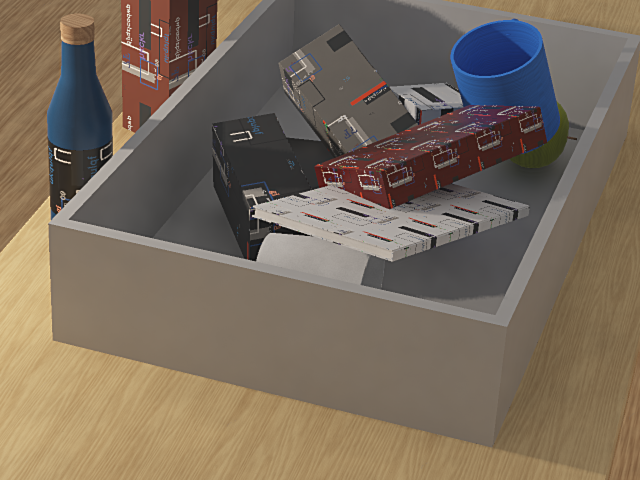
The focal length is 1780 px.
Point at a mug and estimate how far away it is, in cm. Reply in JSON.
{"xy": [501, 57], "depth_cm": 181.1}
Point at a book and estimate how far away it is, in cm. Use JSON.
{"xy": [394, 224], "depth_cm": 151.9}
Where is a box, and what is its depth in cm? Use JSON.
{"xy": [254, 176], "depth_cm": 165.8}
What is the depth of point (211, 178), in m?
1.83
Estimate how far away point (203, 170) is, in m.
1.82
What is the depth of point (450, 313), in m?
1.42
